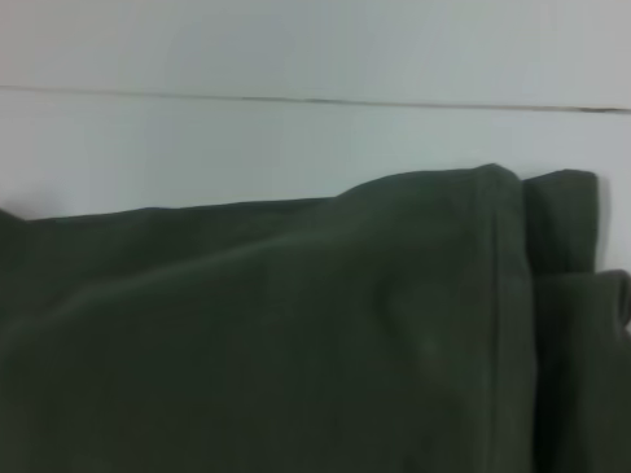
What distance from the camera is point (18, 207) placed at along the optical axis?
0.35 meters

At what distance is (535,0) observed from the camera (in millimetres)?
342

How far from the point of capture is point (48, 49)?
1.351ft

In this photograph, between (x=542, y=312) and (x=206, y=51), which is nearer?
(x=542, y=312)

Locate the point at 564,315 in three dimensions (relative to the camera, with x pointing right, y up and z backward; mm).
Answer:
(76, -24, -245)

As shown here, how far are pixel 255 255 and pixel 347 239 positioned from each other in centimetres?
3.4

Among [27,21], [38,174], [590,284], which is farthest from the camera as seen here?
[27,21]

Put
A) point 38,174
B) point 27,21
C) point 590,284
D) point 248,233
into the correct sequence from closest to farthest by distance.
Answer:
point 590,284 → point 248,233 → point 38,174 → point 27,21

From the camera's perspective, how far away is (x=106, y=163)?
35.4 cm

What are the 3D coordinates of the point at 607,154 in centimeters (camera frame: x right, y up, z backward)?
(10.6, 3.0, -29.1)

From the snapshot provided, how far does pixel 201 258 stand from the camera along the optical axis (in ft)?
0.98

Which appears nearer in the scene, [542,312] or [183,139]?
[542,312]

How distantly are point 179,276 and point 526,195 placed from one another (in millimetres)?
129

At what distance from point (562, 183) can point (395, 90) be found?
0.278 ft

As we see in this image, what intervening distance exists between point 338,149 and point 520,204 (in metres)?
0.08

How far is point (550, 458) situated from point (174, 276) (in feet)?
0.46

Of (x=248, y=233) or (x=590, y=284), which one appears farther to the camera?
(x=248, y=233)

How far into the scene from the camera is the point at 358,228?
0.926ft

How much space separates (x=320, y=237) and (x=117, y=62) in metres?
0.17

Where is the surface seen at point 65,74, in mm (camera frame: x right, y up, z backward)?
(-127, 82, -396)

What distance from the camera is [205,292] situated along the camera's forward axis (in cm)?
27.6

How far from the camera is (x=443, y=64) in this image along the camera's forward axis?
0.34 m

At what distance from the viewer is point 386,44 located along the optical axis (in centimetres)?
35.1
